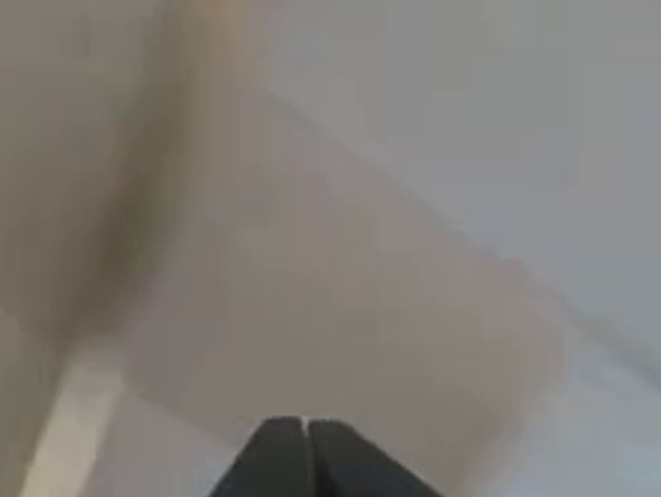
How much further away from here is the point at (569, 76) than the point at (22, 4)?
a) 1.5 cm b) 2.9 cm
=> b
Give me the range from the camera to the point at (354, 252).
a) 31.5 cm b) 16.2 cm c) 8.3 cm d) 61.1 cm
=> b
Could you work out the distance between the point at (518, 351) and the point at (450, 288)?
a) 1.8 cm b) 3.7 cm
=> a
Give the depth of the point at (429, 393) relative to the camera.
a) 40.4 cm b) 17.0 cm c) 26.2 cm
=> b
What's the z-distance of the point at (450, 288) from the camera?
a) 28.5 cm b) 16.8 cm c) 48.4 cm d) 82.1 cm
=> b
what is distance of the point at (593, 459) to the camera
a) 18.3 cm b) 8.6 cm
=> a
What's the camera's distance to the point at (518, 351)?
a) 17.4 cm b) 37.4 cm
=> a
